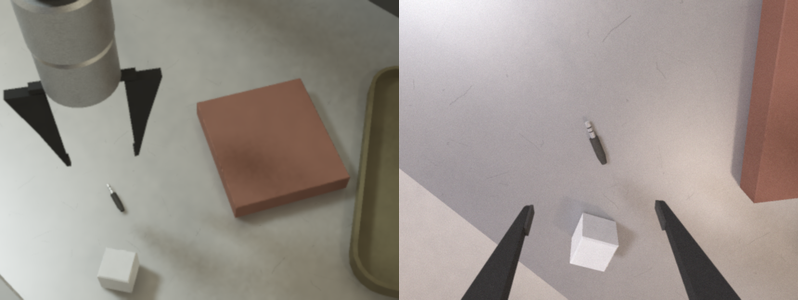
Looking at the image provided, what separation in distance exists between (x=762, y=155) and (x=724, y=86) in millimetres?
57

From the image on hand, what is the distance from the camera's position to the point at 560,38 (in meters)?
0.181

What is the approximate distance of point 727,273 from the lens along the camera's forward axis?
0.285 meters

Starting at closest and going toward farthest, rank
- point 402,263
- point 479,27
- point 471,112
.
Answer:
point 479,27, point 471,112, point 402,263

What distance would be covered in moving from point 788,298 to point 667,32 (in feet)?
1.061

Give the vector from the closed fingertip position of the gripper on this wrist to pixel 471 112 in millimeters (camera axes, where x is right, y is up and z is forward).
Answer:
(-92, 56, 62)

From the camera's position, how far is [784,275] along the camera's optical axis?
0.289m

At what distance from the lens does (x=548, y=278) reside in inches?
11.05

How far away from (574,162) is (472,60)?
0.340ft

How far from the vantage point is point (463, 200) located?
0.235m

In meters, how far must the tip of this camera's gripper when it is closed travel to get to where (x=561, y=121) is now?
0.088

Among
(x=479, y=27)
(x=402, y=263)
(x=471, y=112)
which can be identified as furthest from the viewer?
(x=402, y=263)

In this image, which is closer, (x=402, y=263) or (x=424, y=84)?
(x=424, y=84)

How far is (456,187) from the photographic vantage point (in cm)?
23.0

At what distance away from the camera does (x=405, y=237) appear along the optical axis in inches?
57.66

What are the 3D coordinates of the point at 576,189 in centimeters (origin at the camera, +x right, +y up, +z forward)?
(-1.9, -3.4, 23.4)

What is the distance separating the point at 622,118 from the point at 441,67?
132 millimetres

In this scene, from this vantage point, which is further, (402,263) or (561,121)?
(402,263)

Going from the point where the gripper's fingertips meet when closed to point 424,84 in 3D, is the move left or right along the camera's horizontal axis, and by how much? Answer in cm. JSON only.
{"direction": "left", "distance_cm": 12.1}

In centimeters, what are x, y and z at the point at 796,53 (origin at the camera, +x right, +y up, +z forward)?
(12.2, 5.9, 16.6)

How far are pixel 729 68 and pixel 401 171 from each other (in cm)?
151.1

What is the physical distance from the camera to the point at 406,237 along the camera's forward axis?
146.3cm

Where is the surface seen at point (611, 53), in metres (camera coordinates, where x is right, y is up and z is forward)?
(0.009, 0.066, 0.186)

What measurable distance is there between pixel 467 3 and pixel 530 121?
85 mm

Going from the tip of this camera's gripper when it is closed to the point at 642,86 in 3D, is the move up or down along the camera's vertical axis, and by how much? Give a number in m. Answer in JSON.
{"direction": "up", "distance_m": 0.075}

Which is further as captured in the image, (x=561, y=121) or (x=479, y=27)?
(x=561, y=121)

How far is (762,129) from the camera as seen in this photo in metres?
0.192
